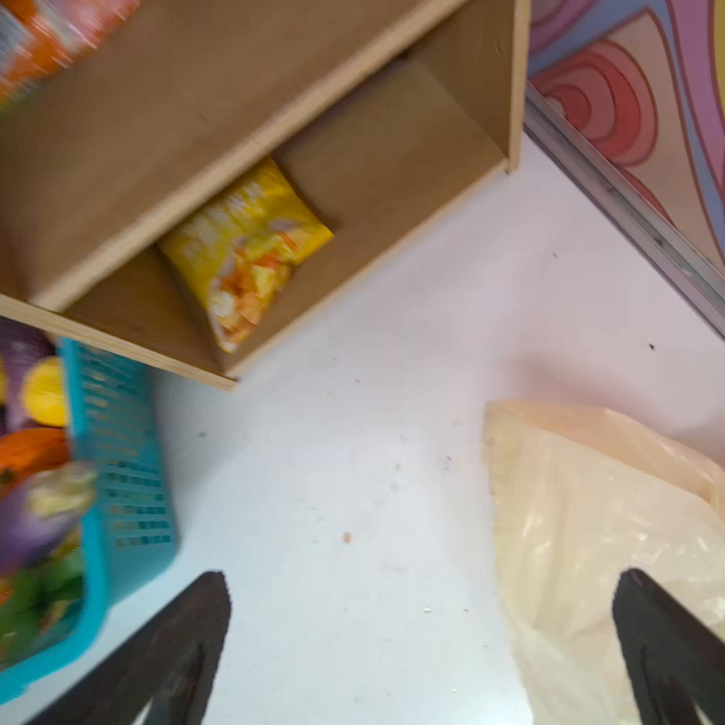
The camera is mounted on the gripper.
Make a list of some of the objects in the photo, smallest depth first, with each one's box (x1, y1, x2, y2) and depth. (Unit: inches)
- yellow toy vegetable: [22, 356, 68, 428]; 13.2 in
- yellow snack bag: [159, 157, 332, 352]; 13.4 in
- wooden shelf: [65, 60, 506, 377]; 14.6 in

